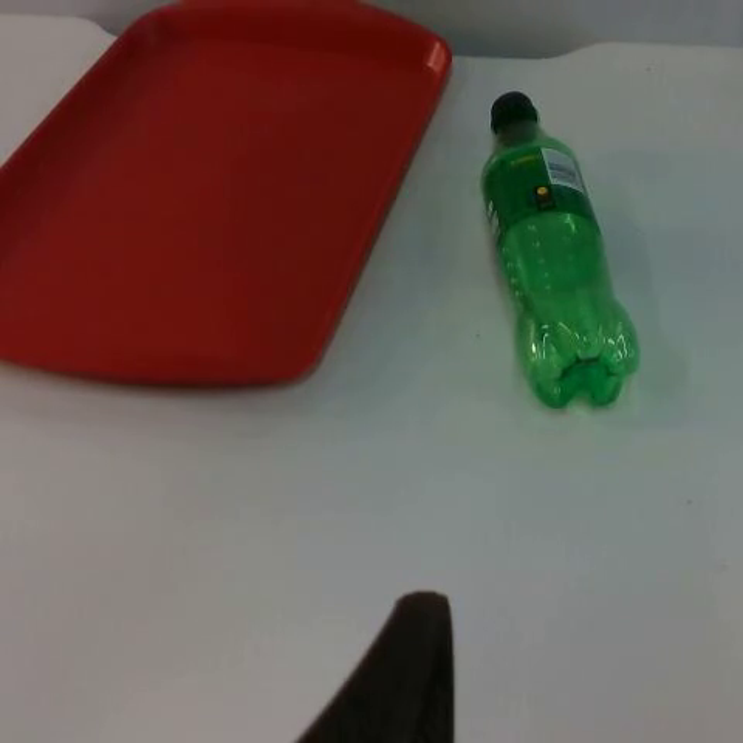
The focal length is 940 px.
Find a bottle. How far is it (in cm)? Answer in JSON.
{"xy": [576, 336], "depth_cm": 46.5}
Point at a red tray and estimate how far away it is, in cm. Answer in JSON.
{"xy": [194, 205], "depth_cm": 60.5}
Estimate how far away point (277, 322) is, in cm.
53.7
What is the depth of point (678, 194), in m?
0.604
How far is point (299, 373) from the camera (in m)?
0.504
